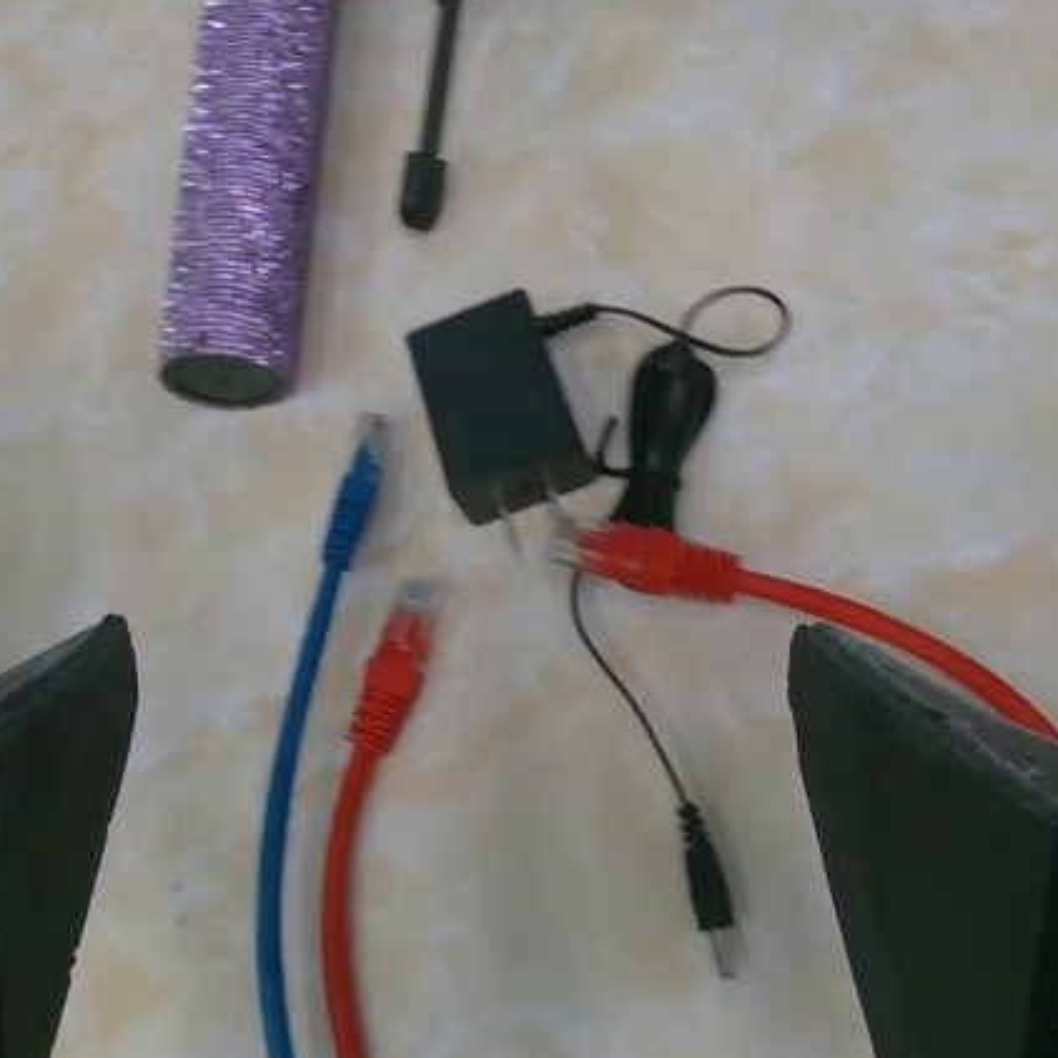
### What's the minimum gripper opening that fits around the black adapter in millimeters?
around 33 mm

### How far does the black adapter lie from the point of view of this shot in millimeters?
around 263 mm

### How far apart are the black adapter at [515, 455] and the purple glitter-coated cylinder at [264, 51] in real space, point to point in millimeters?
around 156 mm

